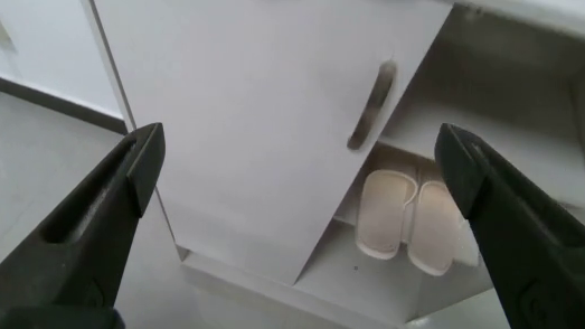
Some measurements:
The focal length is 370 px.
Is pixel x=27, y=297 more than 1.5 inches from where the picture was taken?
Yes.
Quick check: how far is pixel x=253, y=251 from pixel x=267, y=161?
Approx. 12.1 inches.
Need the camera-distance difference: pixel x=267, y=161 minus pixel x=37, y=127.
Approx. -23.6 inches.
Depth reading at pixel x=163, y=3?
Approx. 10.6 inches.
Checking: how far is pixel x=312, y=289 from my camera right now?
Approx. 30.5 inches.
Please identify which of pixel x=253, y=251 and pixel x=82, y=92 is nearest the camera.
Pixel x=253, y=251.
